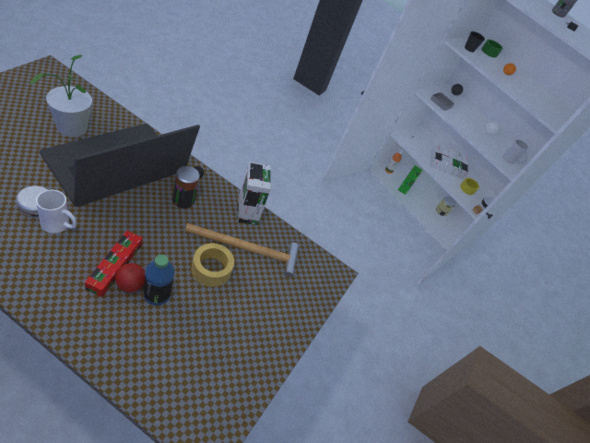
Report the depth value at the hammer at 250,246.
1.32 metres
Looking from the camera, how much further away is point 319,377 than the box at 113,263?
0.90 metres
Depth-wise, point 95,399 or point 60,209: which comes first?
point 60,209
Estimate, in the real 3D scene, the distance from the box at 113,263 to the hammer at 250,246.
0.37 metres
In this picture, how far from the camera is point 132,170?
1.27 metres
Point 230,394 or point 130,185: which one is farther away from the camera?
point 130,185
